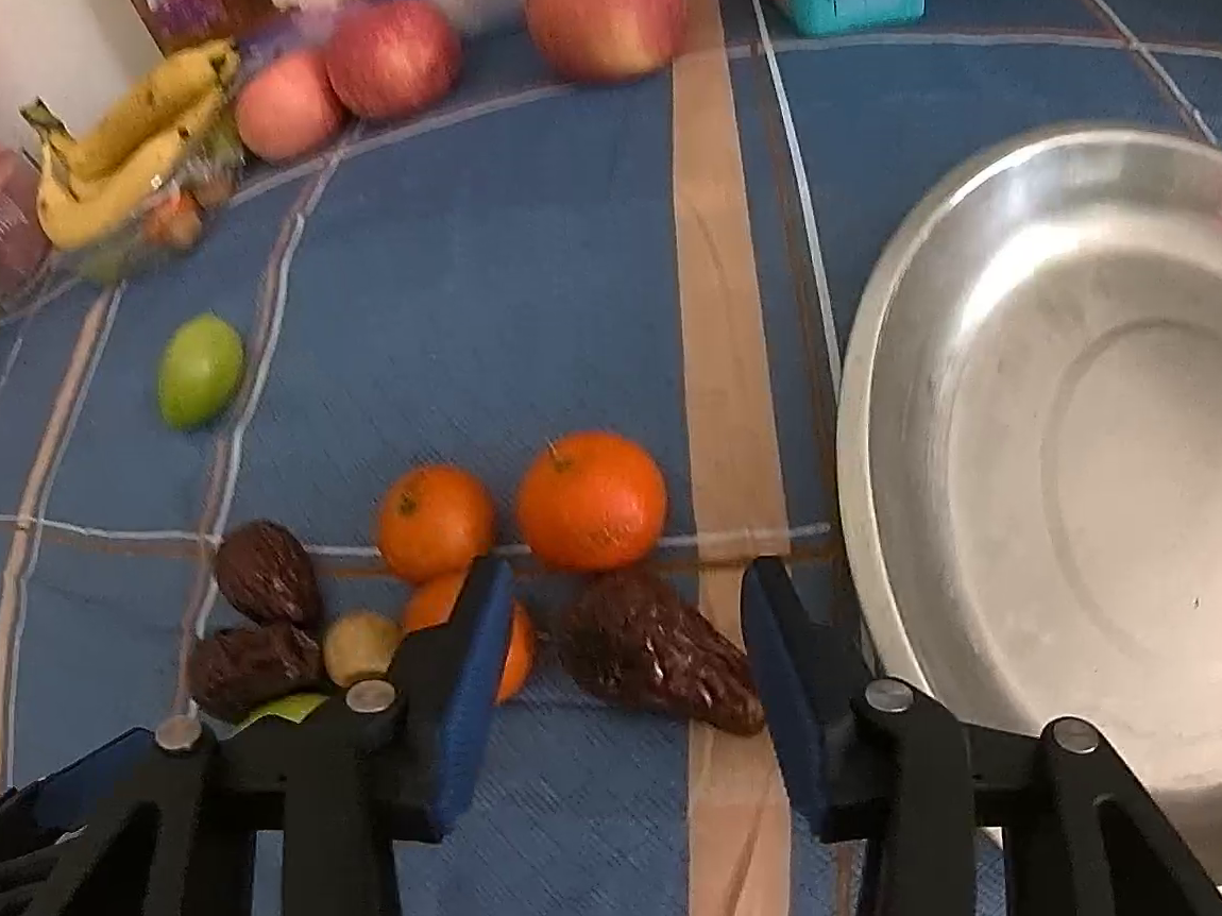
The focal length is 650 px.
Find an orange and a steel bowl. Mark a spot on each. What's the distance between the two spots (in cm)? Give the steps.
Orange: at (591, 503), depth: about 15.2 cm
Steel bowl: at (1152, 464), depth: about 13.8 cm
Offset in the image plane: about 15.6 cm
Depth offset = 15.2 - 13.8 = 1.4 cm
Distance = sqrt(offset in the image plane^2 + depth offset^2) = sqrt(15.6^2 + 1.4^2) = 15.7 cm
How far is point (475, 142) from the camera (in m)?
0.28
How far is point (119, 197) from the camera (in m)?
0.30
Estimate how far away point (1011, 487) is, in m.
0.15
